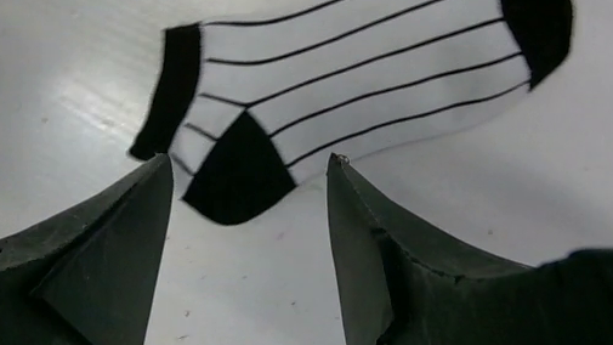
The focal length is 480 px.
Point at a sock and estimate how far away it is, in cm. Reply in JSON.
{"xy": [429, 51], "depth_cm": 22.9}
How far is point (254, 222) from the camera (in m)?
0.242
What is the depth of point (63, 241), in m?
0.082
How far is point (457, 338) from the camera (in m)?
0.053
